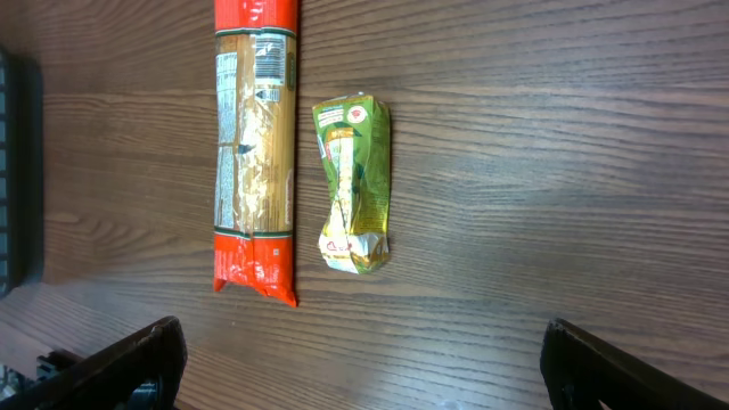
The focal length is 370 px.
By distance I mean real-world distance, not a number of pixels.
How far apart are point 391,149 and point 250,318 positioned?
228 millimetres

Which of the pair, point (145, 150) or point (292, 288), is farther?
point (145, 150)

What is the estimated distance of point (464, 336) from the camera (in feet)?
0.97

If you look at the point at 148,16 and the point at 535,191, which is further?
the point at 148,16

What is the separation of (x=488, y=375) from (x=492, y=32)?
0.872ft

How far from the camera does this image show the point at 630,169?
0.25m

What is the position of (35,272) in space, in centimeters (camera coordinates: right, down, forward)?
(-48.0, 10.3, 54.0)

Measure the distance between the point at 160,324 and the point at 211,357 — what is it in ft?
1.22

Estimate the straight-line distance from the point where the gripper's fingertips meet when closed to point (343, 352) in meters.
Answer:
0.27

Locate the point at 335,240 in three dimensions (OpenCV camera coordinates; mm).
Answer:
(-20, 29, 287)

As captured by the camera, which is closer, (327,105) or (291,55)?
(327,105)

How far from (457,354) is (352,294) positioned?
10.2cm

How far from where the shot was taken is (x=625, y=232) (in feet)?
0.82

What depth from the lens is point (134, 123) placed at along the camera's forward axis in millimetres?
442

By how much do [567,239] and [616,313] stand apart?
0.06 metres

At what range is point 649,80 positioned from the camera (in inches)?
9.51

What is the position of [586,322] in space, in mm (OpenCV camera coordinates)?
(161, 85, 261)

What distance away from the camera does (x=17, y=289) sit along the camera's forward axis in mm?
564

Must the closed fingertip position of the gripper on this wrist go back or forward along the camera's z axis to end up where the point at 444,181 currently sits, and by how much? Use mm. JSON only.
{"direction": "forward", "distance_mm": 202}

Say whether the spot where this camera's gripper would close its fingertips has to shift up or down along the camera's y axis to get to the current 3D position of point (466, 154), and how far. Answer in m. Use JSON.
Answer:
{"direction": "up", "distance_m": 0.073}

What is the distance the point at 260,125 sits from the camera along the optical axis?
1.061ft

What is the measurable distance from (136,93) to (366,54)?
299mm

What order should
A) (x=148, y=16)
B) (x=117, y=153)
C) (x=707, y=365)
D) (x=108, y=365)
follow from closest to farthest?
(x=108, y=365)
(x=707, y=365)
(x=148, y=16)
(x=117, y=153)

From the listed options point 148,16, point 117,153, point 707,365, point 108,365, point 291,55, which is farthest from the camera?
point 117,153

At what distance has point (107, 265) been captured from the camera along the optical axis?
1.555ft

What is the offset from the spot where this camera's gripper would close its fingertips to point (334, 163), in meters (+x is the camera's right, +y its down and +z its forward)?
(-0.020, -0.066, 0.190)

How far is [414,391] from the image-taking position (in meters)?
0.32
